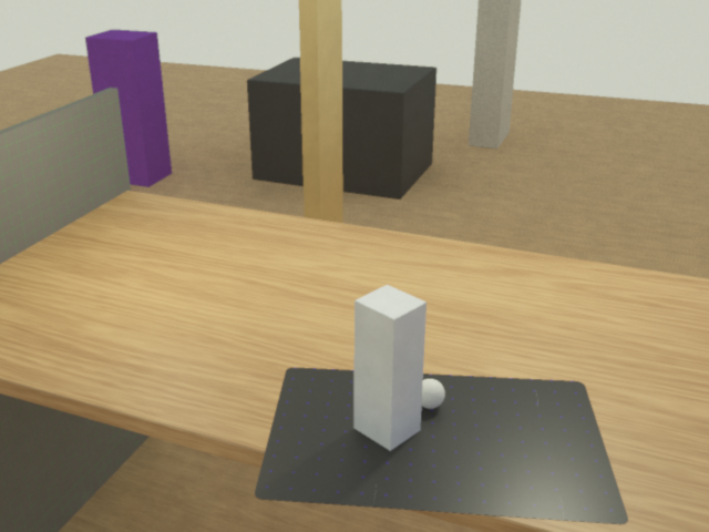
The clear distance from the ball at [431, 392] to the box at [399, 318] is 31 millimetres.
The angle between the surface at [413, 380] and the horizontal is 90°.
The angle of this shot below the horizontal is 27°.
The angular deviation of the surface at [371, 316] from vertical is 1°.
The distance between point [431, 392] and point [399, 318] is 183 millimetres.
